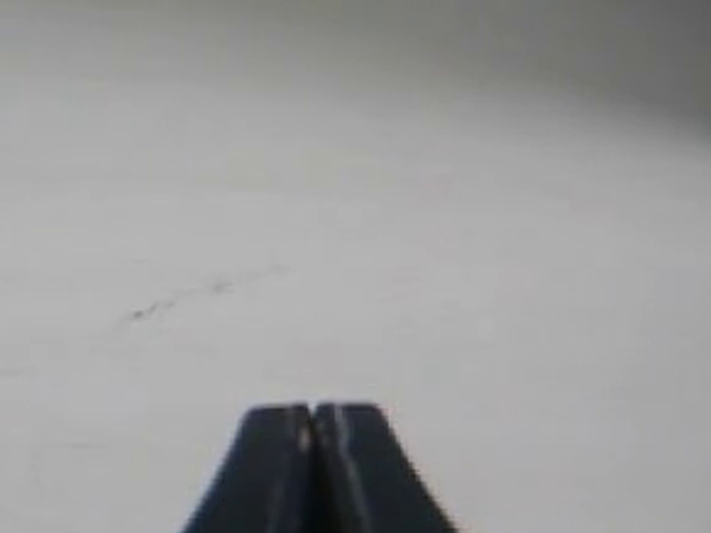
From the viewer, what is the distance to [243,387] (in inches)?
14.13

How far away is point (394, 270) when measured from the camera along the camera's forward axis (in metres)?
0.409

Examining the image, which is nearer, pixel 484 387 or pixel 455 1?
pixel 484 387

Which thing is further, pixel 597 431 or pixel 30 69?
pixel 30 69

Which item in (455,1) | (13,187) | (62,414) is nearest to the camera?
(62,414)

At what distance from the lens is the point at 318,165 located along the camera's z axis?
0.450 metres

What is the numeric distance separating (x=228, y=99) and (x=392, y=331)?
0.469 feet

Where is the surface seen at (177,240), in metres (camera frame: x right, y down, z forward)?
(-0.061, -0.009, 0.407)

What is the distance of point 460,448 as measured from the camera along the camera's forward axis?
1.150ft

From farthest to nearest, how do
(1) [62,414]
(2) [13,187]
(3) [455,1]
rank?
(3) [455,1] → (2) [13,187] → (1) [62,414]

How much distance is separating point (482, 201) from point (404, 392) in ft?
0.343

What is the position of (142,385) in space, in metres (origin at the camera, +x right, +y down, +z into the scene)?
(-0.063, 0.035, 0.355)

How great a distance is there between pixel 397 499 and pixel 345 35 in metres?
0.449

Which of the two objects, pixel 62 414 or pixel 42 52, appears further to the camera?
pixel 42 52

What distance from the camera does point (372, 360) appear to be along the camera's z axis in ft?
1.227

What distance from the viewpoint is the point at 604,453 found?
0.356 meters

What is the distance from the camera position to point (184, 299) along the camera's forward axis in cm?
38.5

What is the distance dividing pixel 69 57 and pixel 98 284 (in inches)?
5.66

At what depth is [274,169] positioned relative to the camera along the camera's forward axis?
0.446m

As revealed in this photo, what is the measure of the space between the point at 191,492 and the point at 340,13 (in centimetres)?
28.2

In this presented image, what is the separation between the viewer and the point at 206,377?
36.1 centimetres

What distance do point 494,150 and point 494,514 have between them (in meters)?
0.178

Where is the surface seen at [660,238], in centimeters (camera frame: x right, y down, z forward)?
(10.9, -1.0, 43.8)
